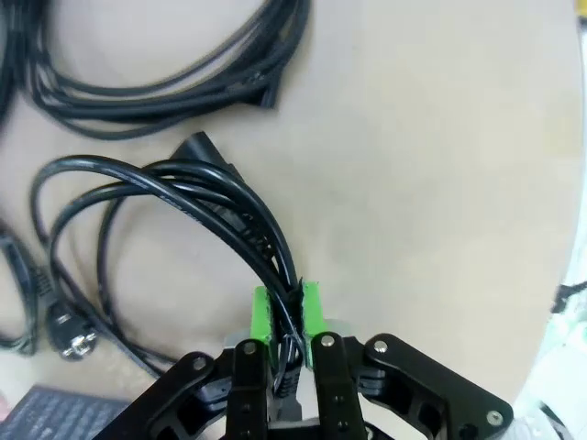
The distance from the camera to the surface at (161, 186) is 4.5 in.
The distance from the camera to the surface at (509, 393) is 9.4 in.
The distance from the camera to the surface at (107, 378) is 8.9 in.
